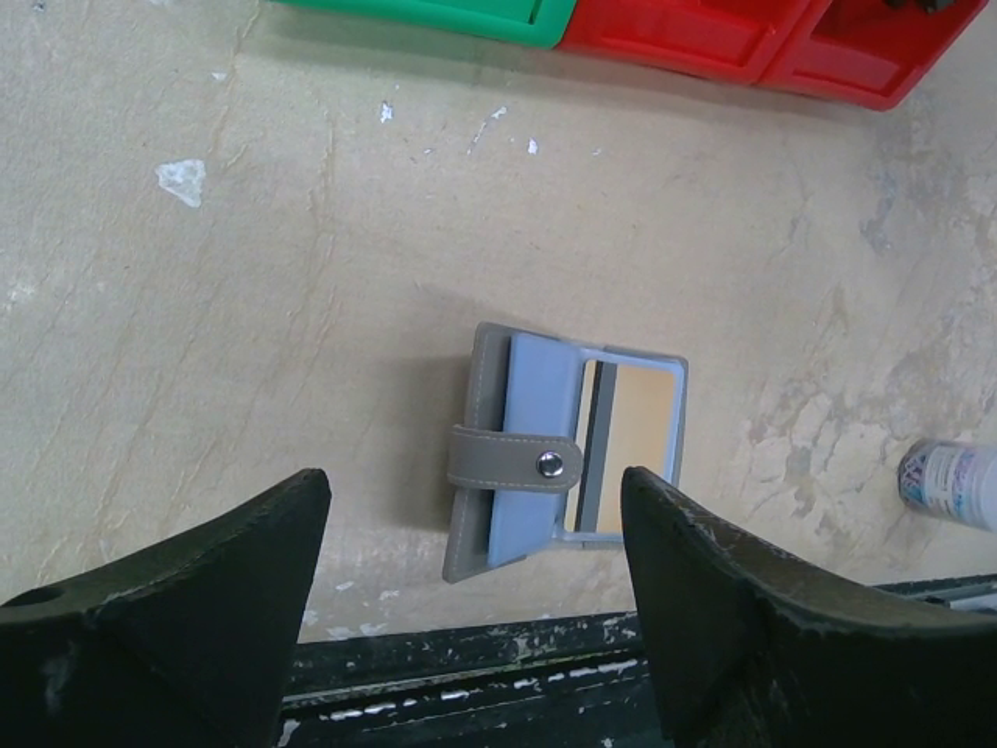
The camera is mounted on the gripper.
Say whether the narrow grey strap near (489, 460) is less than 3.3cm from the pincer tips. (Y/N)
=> N
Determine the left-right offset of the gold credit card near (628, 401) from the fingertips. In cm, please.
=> For the gold credit card near (628, 401): 7.1cm to the right.
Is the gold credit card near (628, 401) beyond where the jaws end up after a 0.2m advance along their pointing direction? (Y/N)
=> N
